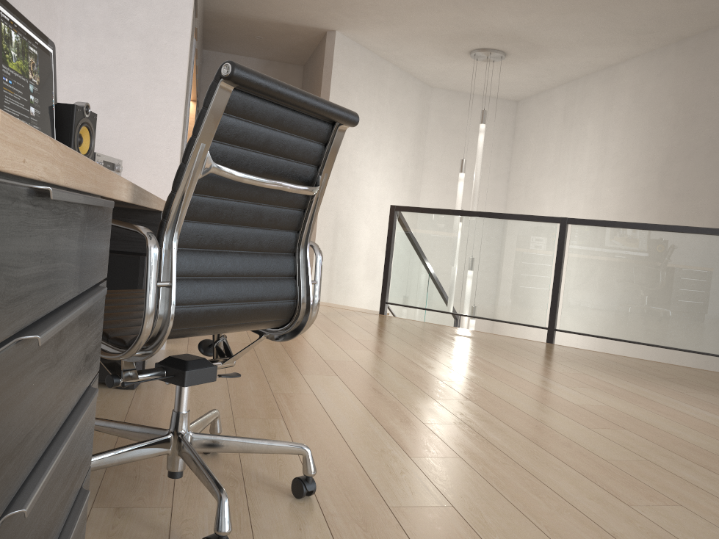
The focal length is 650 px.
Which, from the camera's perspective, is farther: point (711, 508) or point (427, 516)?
point (711, 508)

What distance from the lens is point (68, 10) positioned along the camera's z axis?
3.18m

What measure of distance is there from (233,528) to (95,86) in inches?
99.2

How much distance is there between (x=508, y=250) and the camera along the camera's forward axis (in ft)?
17.6

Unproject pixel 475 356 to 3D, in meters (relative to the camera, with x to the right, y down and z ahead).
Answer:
(0.74, 0.56, 4.17)

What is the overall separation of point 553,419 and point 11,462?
251cm

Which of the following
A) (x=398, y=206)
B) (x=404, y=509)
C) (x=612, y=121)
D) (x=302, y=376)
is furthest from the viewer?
(x=612, y=121)

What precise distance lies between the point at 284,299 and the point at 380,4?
15.3ft

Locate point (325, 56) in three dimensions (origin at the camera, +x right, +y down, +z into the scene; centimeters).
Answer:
(-34, -214, 652)

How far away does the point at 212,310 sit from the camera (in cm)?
142

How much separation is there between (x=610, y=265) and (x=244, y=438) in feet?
13.2

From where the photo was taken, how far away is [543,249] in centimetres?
521

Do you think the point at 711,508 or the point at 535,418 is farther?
the point at 535,418

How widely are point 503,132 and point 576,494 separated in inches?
289

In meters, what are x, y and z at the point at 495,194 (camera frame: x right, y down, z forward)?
(1.82, -1.00, 8.72)

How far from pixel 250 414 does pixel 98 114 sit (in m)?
1.80

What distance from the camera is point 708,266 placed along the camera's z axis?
461 centimetres

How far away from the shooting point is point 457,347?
4457mm

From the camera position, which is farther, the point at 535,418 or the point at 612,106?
the point at 612,106

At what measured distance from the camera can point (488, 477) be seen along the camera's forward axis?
1976 millimetres

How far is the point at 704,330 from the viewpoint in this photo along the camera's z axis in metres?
4.62

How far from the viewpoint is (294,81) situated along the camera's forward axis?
7.98 metres

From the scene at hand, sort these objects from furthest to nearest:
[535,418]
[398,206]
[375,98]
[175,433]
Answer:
[375,98]
[398,206]
[535,418]
[175,433]
